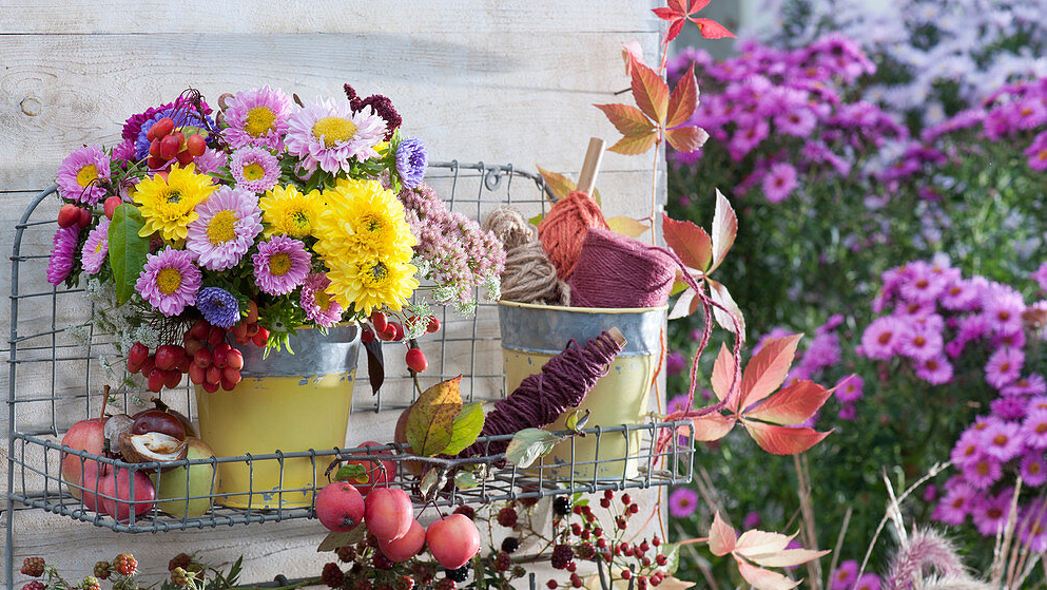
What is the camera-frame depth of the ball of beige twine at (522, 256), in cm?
245.3
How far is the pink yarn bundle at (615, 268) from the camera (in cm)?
241.9
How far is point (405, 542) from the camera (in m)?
2.38
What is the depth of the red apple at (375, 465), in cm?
239.2
